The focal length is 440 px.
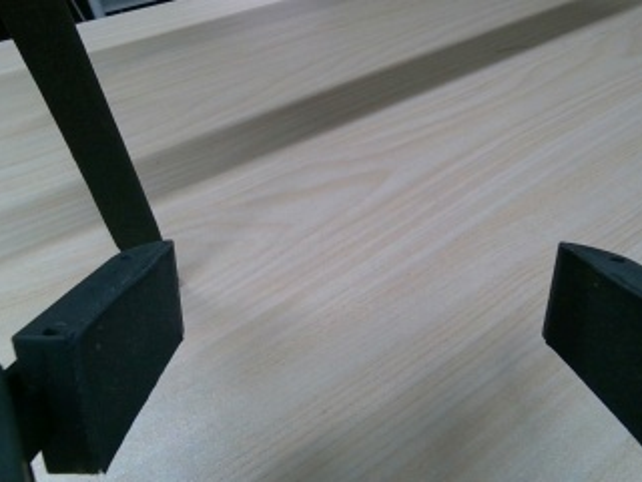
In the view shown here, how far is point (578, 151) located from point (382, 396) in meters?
0.193

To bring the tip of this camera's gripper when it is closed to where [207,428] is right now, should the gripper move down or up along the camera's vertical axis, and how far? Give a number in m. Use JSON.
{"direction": "down", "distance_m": 0.057}

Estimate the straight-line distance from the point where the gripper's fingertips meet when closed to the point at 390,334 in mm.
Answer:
67

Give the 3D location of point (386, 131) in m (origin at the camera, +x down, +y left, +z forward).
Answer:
(-0.068, -0.041, 0.272)

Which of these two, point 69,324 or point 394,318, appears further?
point 394,318

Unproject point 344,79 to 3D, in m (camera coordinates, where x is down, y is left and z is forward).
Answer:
(-0.120, -0.017, 0.323)

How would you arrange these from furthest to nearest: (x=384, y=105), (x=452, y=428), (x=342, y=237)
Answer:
(x=384, y=105), (x=342, y=237), (x=452, y=428)

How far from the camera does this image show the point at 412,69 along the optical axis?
1.089 feet

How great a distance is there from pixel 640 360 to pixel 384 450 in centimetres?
9.2

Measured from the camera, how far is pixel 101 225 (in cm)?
22.1

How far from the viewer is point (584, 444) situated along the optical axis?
13.9 cm

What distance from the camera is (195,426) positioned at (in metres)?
0.151

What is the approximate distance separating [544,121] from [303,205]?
0.169m

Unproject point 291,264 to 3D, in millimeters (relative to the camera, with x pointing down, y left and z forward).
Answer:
(10, 13, 199)

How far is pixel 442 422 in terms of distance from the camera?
0.147m

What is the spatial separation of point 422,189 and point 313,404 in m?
0.127

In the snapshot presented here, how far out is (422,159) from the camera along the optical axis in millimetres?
250

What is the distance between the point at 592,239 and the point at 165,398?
19.7cm

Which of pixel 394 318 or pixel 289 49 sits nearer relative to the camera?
pixel 394 318

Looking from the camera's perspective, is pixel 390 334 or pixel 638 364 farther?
pixel 390 334

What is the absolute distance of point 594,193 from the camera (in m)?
0.223

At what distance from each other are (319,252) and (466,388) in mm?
86

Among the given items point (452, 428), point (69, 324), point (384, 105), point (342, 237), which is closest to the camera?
point (69, 324)

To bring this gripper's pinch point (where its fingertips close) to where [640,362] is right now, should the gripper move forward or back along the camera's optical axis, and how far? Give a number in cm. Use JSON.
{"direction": "back", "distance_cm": 4.1}

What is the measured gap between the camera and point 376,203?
223 millimetres

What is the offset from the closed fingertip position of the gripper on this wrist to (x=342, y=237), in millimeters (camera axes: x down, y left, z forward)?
(-9, 1, 94)

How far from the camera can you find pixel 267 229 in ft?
0.701
